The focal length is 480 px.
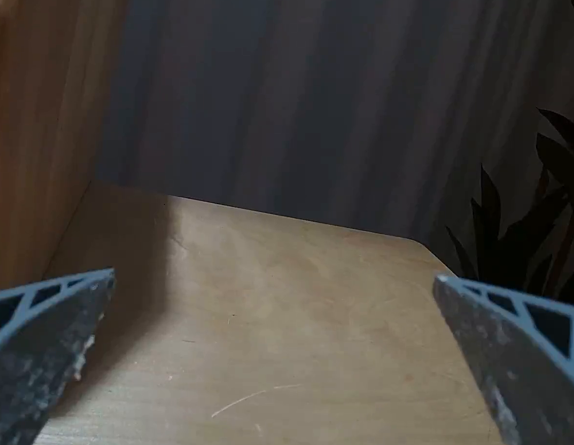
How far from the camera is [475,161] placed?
1213 mm

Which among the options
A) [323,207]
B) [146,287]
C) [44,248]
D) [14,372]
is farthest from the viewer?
[323,207]

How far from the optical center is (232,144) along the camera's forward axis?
107.5 cm

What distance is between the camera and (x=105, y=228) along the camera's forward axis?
0.423 meters

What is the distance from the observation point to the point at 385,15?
3.343 ft

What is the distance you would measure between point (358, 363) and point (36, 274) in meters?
0.228

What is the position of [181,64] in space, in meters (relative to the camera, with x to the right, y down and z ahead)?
(-0.231, -0.337, 0.984)

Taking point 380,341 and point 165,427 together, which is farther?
point 380,341

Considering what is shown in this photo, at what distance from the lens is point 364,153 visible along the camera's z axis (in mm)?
1143

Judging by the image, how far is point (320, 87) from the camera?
106.2cm

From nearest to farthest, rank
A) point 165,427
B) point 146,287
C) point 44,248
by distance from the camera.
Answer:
point 165,427 < point 44,248 < point 146,287

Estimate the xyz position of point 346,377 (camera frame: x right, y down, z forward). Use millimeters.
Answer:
(40, 107, 336)

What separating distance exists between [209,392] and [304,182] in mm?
884

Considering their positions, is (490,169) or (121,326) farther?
(490,169)

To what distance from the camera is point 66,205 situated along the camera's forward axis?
1.168 feet

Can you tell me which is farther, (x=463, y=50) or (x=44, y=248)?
(x=463, y=50)

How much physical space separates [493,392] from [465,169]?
1213mm

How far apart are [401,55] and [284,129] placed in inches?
12.97

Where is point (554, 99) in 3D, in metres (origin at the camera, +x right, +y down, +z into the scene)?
(0.719, -0.314, 1.197)

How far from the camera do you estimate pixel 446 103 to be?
113.3 cm

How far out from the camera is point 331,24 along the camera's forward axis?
1.013m

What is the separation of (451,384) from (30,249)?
304 millimetres

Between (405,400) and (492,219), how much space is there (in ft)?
2.959
